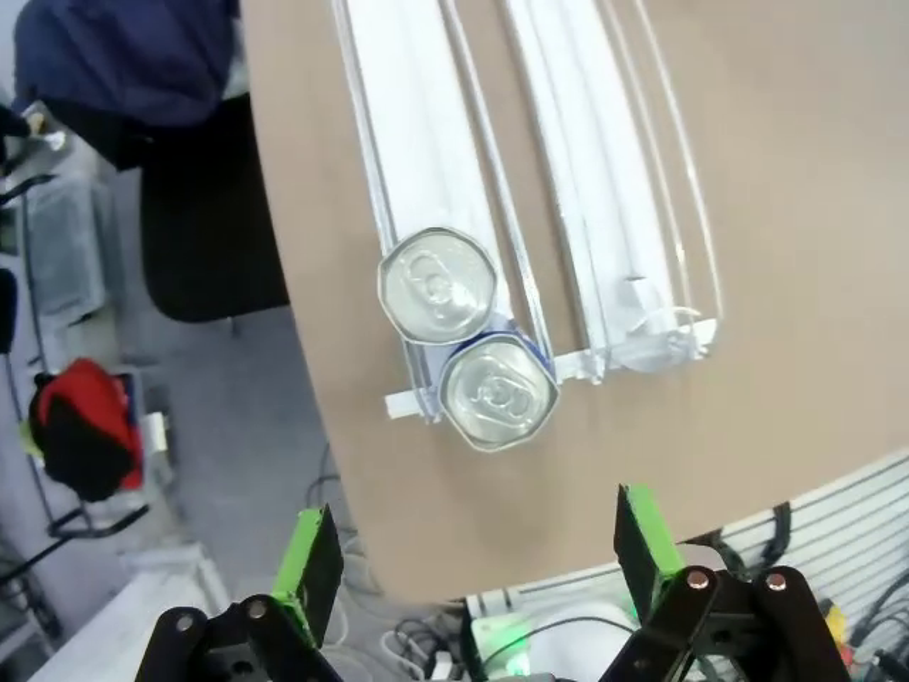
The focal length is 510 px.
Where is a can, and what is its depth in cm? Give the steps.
Position in the image: (436, 277)
Edge pixels: (378, 286), (496, 286)
Apparent size = 496 - 378 = 118 px
True size ~ 5.0 cm
Distance = focal length * true size / apparent size = 510 * 5.0 / 118 = 21.6 cm
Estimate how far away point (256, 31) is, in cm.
32.1
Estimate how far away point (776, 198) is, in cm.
33.7
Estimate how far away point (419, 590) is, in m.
0.39
